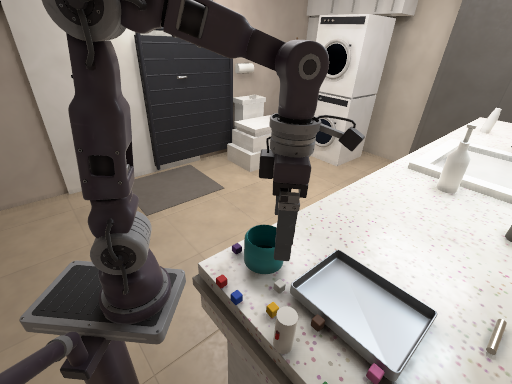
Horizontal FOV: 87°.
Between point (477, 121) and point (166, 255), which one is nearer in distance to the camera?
point (166, 255)

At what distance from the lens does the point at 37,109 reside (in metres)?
2.263

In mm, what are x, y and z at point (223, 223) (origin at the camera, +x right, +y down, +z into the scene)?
(-286, 277, 2357)

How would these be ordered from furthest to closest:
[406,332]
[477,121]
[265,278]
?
1. [477,121]
2. [265,278]
3. [406,332]

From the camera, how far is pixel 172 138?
3102 mm

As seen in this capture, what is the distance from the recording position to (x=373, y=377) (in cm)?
47.8

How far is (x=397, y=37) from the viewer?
3.285 metres

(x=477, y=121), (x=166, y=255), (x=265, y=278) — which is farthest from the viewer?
(x=477, y=121)

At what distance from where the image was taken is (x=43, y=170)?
246.5cm

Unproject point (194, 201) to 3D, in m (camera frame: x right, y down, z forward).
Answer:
(-0.607, 0.094, 2.646)

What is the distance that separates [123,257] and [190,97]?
2921mm

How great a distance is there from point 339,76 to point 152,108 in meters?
2.124

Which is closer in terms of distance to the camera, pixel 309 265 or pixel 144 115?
pixel 309 265

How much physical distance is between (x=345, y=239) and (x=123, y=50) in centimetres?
264.7

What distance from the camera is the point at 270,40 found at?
13.49 inches

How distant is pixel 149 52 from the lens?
2.583 metres

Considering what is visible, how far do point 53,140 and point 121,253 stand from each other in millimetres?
2599

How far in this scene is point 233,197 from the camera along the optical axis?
2743mm

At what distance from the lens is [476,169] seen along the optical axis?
1.343 metres

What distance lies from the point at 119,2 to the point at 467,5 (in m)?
3.664

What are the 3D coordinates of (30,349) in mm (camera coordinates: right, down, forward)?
(-1153, 806, 1370)

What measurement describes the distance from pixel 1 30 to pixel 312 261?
2716 millimetres

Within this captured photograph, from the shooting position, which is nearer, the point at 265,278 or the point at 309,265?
the point at 265,278
